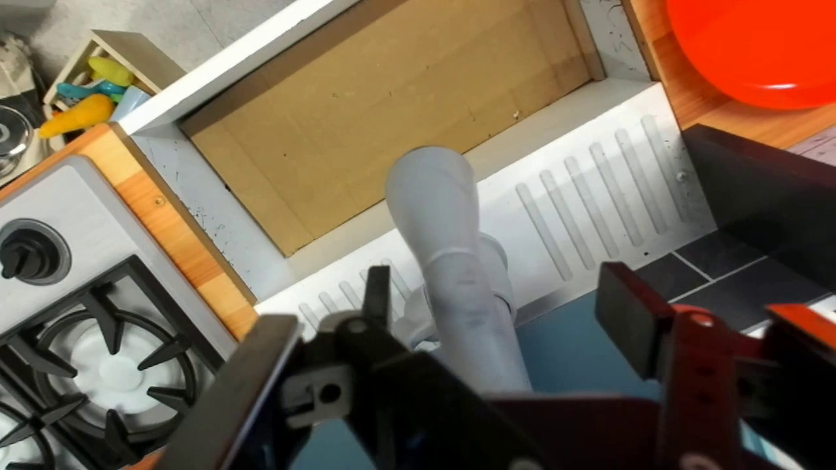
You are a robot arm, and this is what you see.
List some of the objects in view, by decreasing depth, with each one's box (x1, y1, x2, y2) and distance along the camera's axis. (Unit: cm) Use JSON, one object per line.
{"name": "yellow toy vegetable", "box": [39, 94, 114, 139], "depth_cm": 76.9}
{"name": "wooden box", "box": [43, 29, 185, 110], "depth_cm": 76.7}
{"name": "yellow toy vegetable", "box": [88, 57, 134, 87], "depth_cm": 75.3}
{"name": "brown cardboard sheet", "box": [182, 0, 590, 255], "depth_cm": 42.1}
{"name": "gas stove", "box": [0, 157, 236, 469], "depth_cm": 35.4}
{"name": "red plate", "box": [667, 0, 836, 109], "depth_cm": 29.4}

